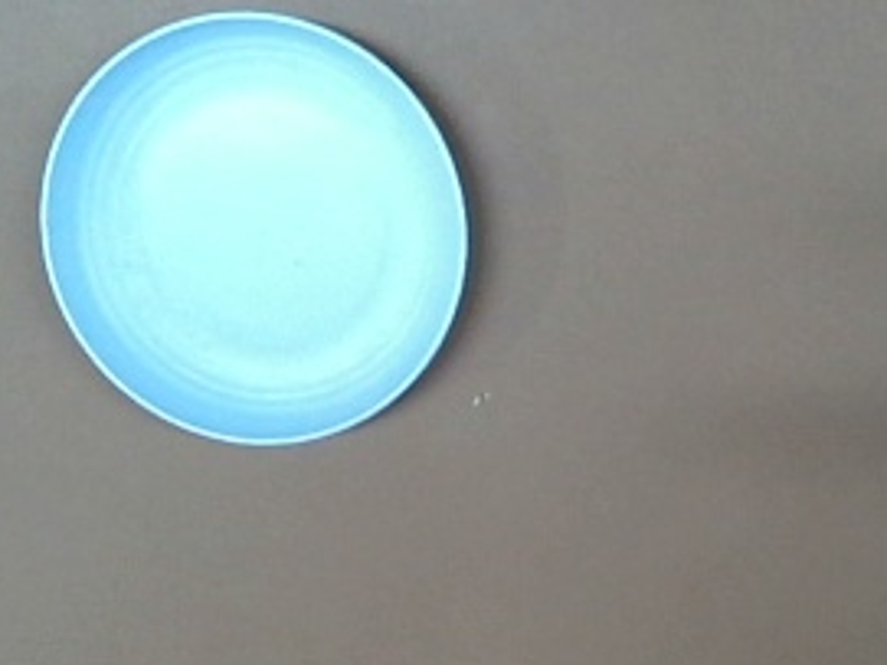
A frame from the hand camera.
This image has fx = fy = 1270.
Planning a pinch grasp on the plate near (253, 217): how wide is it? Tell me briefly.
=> Probably around 19.8 cm.
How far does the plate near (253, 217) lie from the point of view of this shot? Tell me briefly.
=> About 59.9 cm from the camera.
